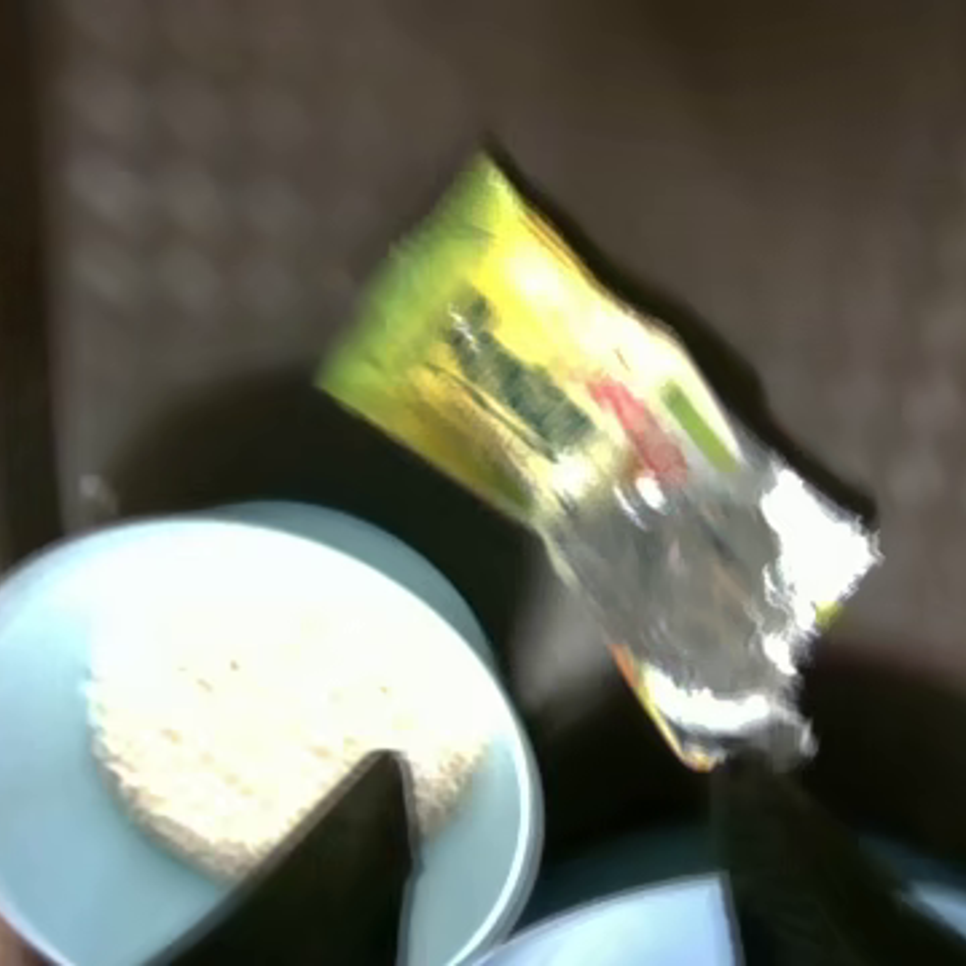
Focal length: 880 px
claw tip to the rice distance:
0.135 meters
